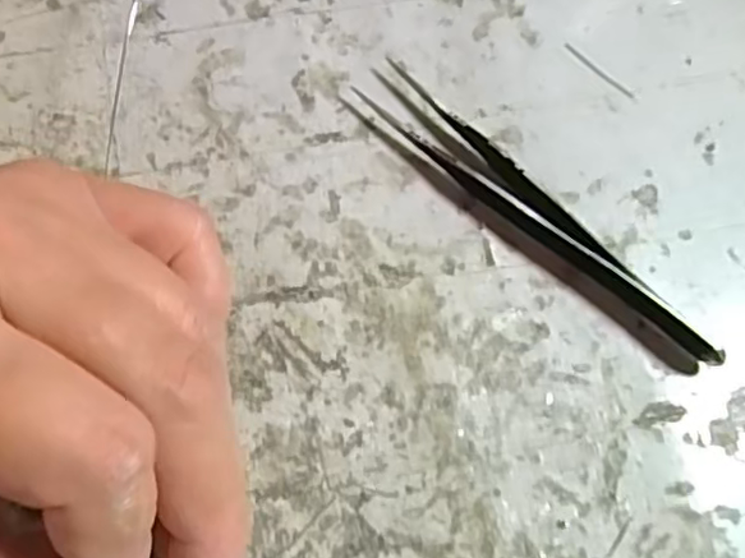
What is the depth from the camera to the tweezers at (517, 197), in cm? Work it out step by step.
Edge pixels: (379, 76), (721, 364)
True size parallel to the image plane ≈ 12.0 cm
Size in the image = √((721 - 379)² + (364 - 76)²) = 447 px
Focal length ≈ 720 px
Depth = focal length · true size / size in the image = 720 · 12.0 / 447 = 19.3 cm
